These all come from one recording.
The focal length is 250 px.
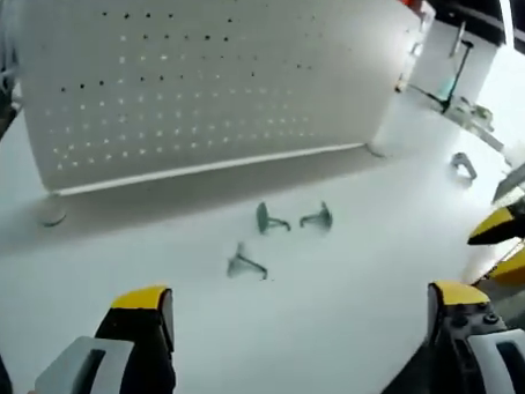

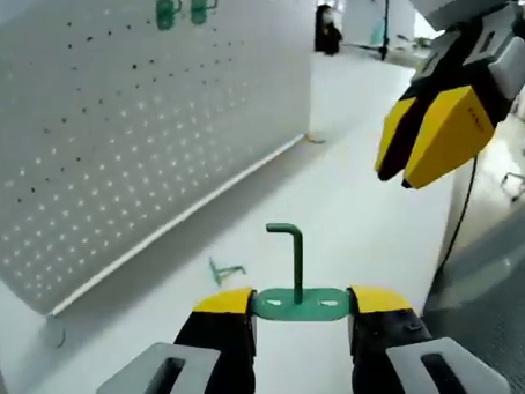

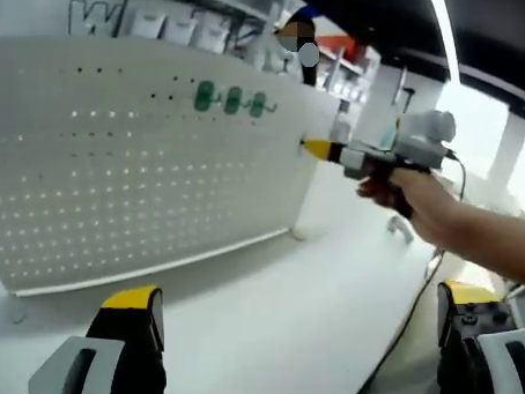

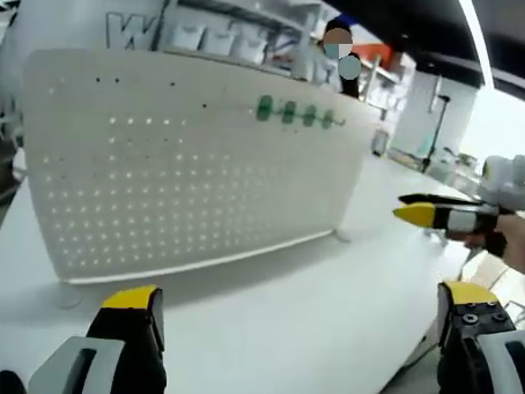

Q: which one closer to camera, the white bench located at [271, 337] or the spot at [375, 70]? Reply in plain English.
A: the white bench located at [271, 337]
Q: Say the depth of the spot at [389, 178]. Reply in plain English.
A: It's about 134.6cm away.
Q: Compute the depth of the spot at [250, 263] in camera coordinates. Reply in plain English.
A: Maybe 51.9cm.
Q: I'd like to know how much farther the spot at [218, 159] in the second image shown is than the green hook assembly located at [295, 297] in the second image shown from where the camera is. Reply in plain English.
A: About 32.1cm.
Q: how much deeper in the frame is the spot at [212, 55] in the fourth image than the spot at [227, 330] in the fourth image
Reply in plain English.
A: It's 158.0cm farther away.
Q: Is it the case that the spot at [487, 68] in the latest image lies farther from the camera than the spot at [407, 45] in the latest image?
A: no
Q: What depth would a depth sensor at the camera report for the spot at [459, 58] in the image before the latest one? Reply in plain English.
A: 288.5cm.
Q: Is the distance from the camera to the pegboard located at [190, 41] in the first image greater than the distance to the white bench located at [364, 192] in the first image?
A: no
